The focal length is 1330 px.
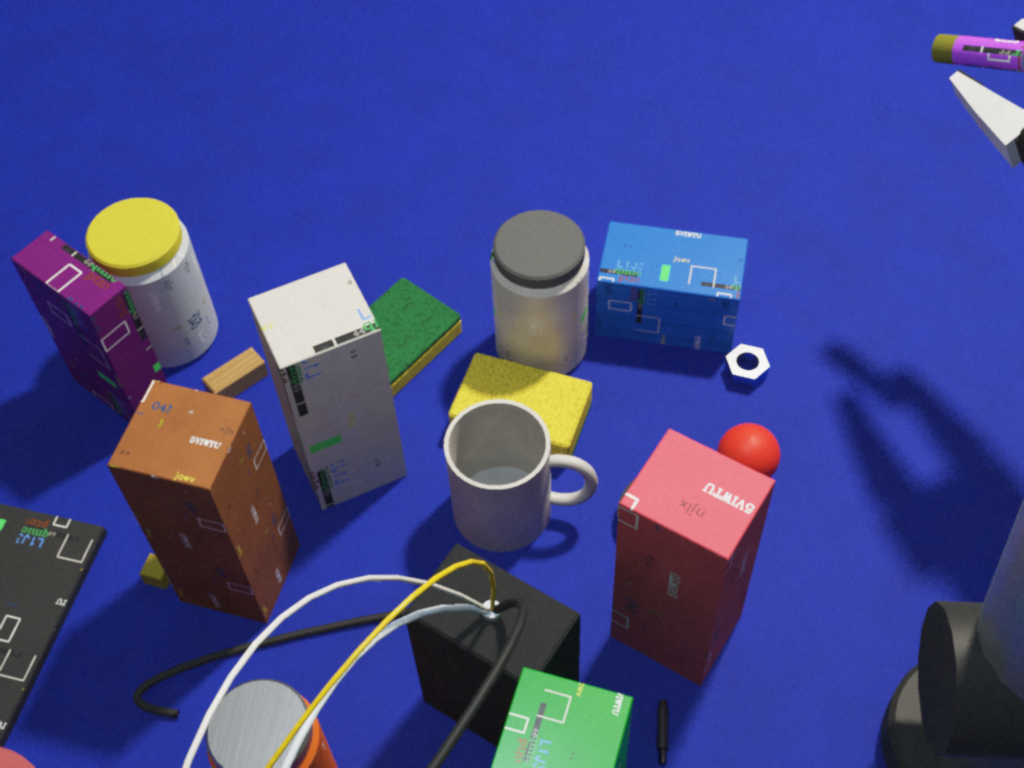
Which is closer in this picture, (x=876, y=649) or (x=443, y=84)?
(x=876, y=649)

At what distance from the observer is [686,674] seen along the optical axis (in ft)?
3.221

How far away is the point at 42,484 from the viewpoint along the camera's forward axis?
1.103m

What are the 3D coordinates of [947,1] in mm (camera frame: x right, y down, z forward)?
(463, -406, 1412)

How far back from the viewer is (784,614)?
1015 mm

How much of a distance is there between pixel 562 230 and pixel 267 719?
0.445 m

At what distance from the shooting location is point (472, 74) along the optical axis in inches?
53.96

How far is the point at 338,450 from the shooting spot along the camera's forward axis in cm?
102.4

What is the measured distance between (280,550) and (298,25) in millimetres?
655

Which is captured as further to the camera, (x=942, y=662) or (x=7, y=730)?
(x=7, y=730)

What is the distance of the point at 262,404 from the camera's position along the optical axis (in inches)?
44.96

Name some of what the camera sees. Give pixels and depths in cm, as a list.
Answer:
- box (686, 554): 84.3 cm

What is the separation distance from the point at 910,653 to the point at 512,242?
437 millimetres

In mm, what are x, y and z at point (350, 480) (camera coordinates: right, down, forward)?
(-129, 77, 1064)

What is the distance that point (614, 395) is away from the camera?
3.726ft

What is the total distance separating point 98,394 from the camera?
1.140 metres

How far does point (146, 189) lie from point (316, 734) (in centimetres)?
64.3

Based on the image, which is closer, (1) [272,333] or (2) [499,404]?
(1) [272,333]
